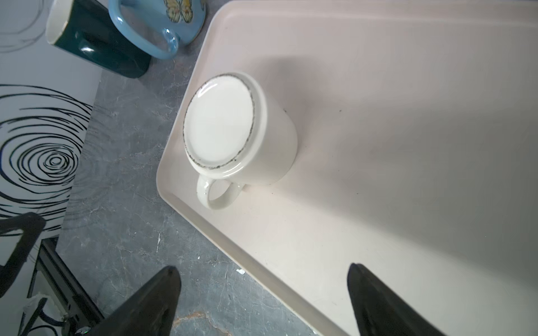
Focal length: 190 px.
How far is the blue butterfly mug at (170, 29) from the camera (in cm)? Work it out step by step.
Physical span ≈ 10.7 cm
Edges: (118, 29), (200, 29)
Apparent span = 200 - 118 = 82 px
Depth = focal length × physical span / apparent span = 190 × 10.7 / 82 = 24.8 cm
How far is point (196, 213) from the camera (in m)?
0.247
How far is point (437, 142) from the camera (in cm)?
14.6
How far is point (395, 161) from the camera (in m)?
0.157
